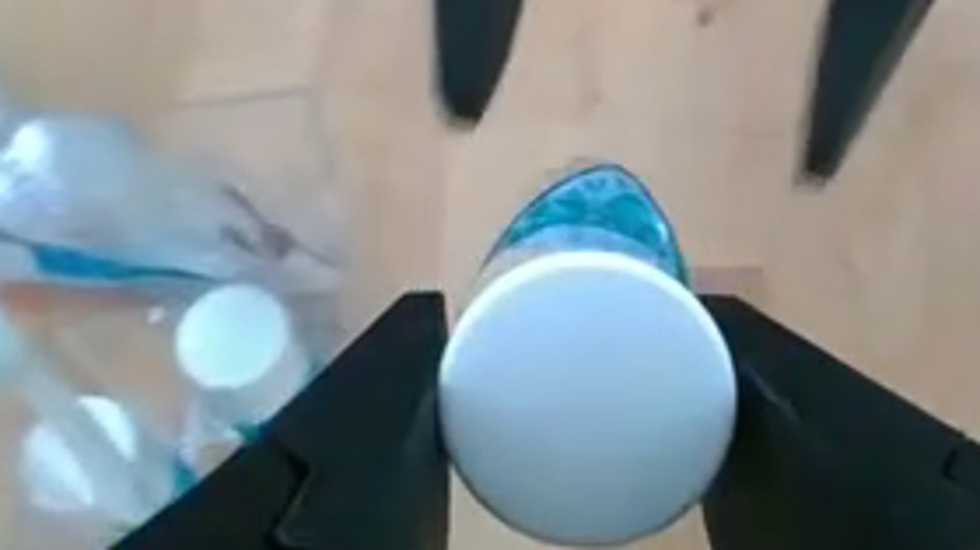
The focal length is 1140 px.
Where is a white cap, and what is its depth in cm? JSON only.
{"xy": [582, 366], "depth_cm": 8.5}
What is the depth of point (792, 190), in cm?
33.4
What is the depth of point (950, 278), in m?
0.314
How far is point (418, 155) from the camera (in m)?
0.356
